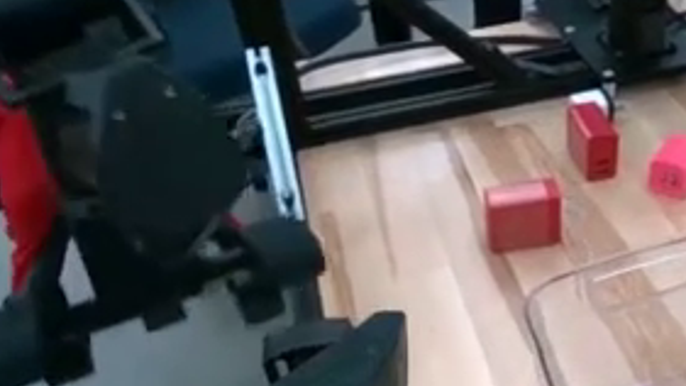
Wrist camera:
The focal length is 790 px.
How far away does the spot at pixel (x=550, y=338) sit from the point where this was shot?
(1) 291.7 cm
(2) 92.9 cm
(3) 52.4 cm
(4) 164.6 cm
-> 3
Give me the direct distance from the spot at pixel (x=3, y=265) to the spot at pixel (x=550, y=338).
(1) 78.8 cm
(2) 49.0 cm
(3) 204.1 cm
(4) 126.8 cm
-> 3
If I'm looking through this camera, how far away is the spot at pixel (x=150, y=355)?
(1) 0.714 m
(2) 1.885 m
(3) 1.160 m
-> 2
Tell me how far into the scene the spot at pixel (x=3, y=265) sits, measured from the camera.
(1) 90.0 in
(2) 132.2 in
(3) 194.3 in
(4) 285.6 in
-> 1
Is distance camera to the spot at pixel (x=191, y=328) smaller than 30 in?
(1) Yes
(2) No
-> 2
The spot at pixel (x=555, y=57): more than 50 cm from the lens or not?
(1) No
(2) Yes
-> 2
